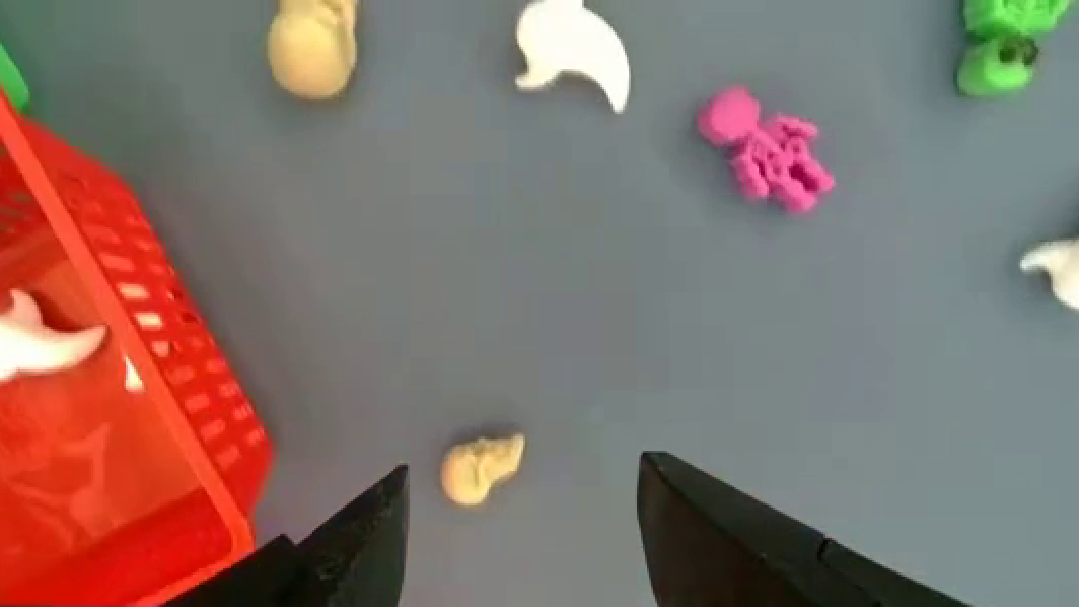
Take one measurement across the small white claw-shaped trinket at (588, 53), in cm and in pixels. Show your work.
Real size ≈ 2.7 cm
Edge pixels: (518, 37), (627, 63)
Apparent size = sqrt((627 - 518)^2 + (63 - 37)^2) = 112 px
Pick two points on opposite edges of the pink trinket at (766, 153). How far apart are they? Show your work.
Real size ≈ 3.6 cm
Edge pixels: (698, 117), (832, 188)
Apparent size = sqrt((832 - 698)^2 + (188 - 117)^2) = 152 px
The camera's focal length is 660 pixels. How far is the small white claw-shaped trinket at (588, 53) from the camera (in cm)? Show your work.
Depth = focal length * real size / apparent size = 660 * 2.7 / 112 = 15.9 cm
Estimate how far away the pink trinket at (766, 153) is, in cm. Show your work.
Depth = focal length * real size / apparent size = 660 * 3.6 / 152 = 15.6 cm
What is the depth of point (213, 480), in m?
0.131
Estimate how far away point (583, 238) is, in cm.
17.0
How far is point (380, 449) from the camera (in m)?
0.187
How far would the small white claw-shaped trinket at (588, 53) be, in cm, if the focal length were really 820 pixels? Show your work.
Depth = focal length * real size / apparent size = 820 * 2.7 / 112 = 19.8 cm
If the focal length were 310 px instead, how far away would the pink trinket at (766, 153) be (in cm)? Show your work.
Depth = focal length * real size / apparent size = 310 * 3.6 / 152 = 7.3 cm
